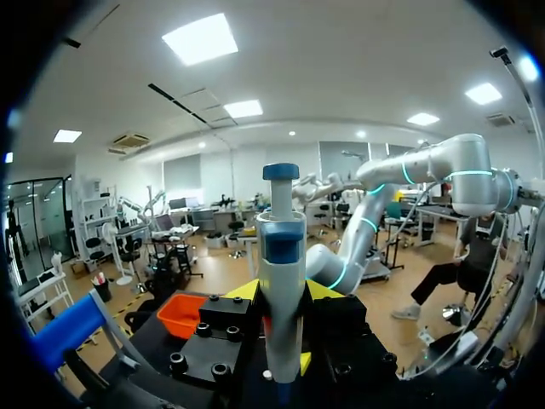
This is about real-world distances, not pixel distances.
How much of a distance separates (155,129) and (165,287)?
3245mm

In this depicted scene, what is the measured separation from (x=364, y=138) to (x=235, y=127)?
11.632ft

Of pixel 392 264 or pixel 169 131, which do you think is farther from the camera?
pixel 169 131

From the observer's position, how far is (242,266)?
2.76m

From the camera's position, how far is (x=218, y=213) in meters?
4.02

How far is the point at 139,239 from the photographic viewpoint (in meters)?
1.87

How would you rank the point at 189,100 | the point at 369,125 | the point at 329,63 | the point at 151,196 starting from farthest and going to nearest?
the point at 369,125, the point at 151,196, the point at 189,100, the point at 329,63

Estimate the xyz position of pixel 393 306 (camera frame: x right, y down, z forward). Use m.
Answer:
(1.144, 0.946, 1.402)

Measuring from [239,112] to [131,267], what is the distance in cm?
334.8

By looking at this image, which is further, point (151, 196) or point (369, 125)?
point (369, 125)

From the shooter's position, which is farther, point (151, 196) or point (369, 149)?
point (369, 149)

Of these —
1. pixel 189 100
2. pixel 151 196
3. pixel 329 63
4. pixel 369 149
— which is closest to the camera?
pixel 329 63

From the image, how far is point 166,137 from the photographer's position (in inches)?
130.72

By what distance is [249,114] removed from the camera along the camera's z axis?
2930 mm

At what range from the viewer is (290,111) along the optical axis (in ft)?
9.97

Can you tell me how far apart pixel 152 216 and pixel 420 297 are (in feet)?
12.14

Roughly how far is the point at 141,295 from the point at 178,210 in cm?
395.7

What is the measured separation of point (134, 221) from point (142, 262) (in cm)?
78.0

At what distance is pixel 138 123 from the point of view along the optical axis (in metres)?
2.14

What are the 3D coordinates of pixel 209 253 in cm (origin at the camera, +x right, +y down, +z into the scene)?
(-143.8, 79.9, 334.3)

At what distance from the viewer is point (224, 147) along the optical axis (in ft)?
16.08

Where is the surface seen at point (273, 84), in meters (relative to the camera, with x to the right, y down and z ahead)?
(-0.105, -1.775, 2.039)

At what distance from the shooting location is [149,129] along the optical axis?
2.56 m
